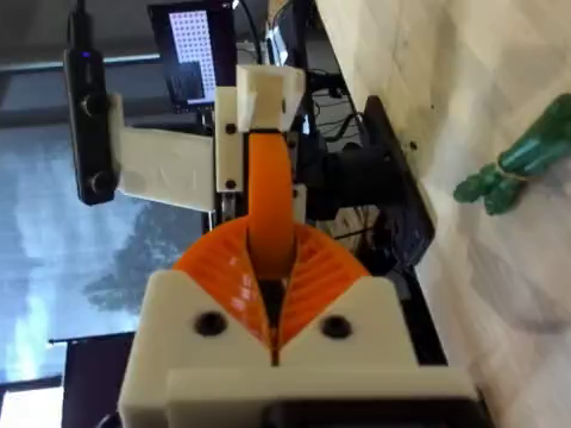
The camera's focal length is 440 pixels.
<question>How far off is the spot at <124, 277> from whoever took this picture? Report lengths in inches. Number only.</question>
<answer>92.1</answer>
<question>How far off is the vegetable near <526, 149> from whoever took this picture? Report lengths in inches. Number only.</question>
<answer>9.7</answer>
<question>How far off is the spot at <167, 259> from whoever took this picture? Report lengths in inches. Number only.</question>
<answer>95.0</answer>
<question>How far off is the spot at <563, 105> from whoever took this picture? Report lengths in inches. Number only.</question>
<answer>9.2</answer>
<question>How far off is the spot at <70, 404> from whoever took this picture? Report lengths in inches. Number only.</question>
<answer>63.3</answer>
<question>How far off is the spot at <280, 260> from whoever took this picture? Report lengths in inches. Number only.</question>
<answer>6.9</answer>
